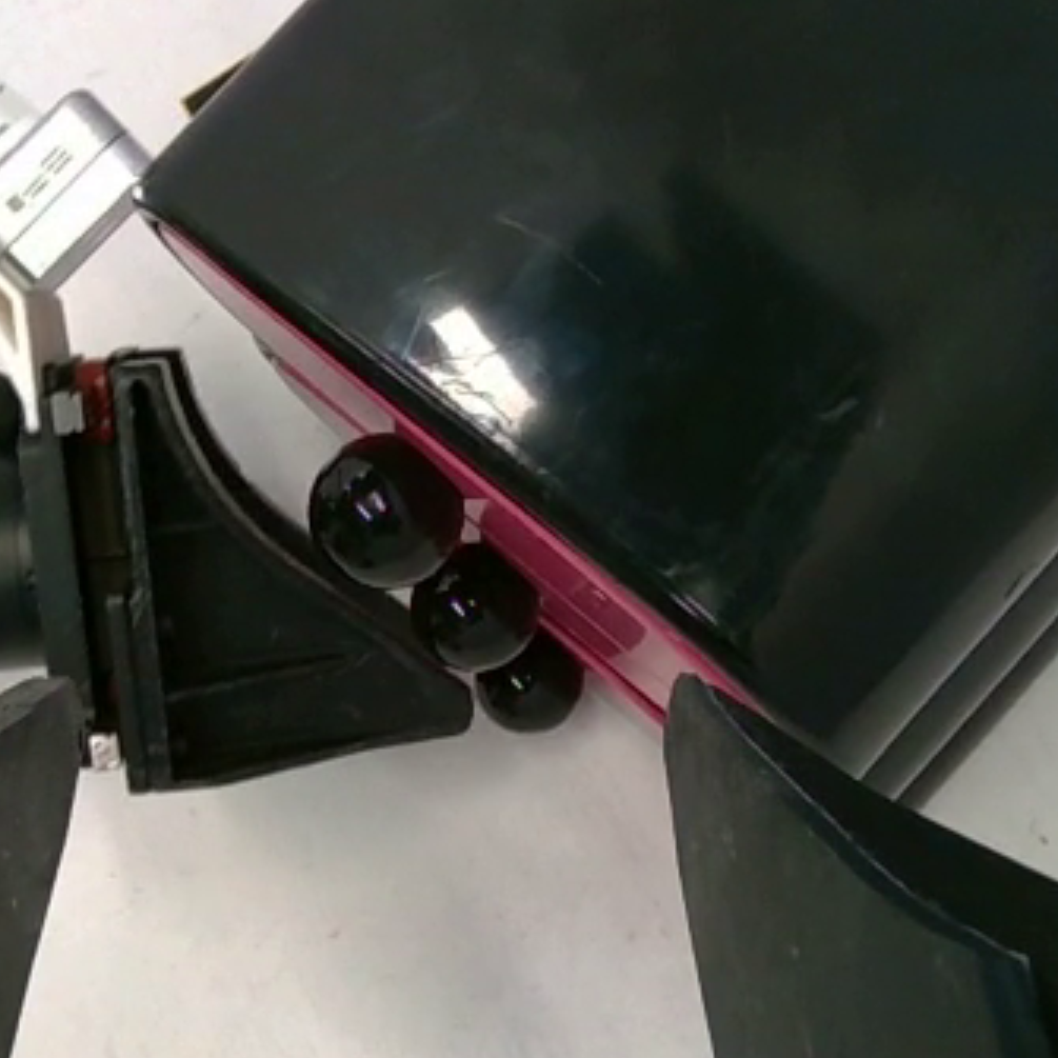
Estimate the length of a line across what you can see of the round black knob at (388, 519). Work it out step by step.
Physical size ≈ 3.0 cm
Opposite edges: (333, 464), (438, 569)
Size in the image = √((438 - 333)² + (569 - 464)²) = 148 px
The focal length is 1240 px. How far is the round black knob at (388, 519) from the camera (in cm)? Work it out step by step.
Distance from the camera = focal length × physical size / size in the image = 1240 × 3.0 / 148 = 25.1 cm
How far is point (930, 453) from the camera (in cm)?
18.3
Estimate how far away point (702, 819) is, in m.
0.13
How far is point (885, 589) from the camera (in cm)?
18.4
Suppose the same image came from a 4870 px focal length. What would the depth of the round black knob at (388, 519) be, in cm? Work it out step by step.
Distance from the camera = focal length × physical size / size in the image = 4870 × 3.0 / 148 = 98.7 cm
